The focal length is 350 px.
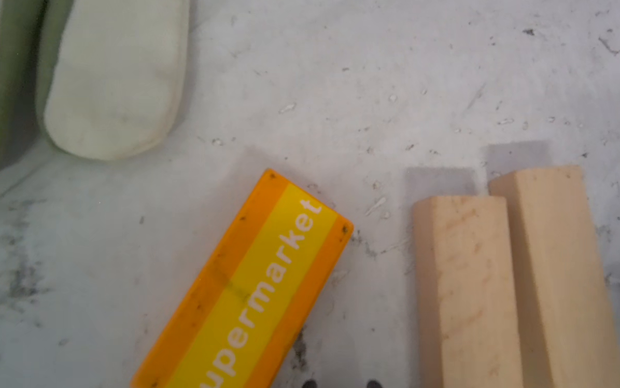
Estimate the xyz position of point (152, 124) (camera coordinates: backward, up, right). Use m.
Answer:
(-0.099, 0.017, -0.041)

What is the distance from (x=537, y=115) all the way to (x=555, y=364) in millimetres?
81

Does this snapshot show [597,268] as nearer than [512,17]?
Yes

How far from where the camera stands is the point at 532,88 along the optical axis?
0.125 m

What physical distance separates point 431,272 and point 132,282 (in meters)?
0.082

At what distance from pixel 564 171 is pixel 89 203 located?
5.54 inches

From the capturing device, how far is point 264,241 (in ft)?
0.298

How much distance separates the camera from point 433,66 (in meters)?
0.121

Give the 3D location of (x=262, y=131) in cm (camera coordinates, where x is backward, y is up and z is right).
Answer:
(-11.1, 1.8, -1.4)

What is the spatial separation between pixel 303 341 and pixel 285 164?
0.049m

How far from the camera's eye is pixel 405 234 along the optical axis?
0.110 metres

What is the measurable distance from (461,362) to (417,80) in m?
0.085

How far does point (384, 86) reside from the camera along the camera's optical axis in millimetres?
118

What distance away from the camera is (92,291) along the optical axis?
0.323ft

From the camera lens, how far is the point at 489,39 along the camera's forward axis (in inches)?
4.97

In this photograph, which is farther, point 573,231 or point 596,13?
point 596,13

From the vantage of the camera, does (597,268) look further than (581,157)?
No

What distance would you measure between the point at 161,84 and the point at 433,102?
0.085m

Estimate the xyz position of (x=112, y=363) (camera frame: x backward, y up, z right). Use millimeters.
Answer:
(-96, -41, -51)

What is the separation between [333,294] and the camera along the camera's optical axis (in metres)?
0.104

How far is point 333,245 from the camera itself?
9.3 centimetres
